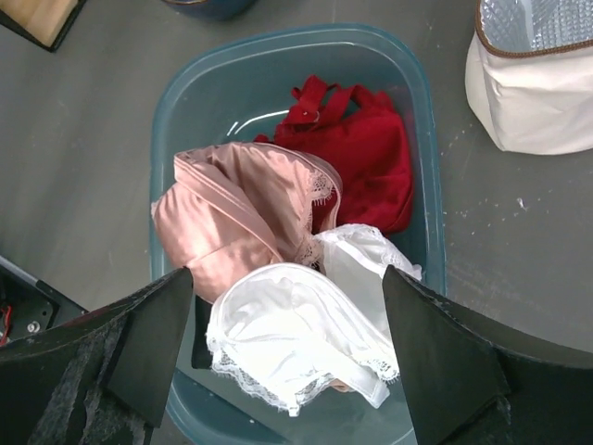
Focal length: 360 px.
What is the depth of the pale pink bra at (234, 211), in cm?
29.5
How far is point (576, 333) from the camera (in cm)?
31.2
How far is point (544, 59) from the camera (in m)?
0.21
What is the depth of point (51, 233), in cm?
46.8
